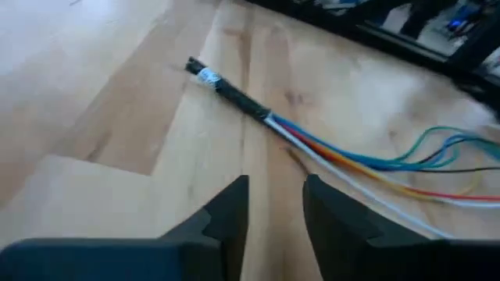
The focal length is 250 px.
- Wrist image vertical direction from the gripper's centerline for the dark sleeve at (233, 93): up
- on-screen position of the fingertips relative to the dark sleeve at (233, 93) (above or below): below
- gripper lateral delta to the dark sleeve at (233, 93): 2.3 cm to the left
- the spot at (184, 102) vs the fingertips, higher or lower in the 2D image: higher
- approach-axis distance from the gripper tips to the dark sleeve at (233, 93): 8.5 cm
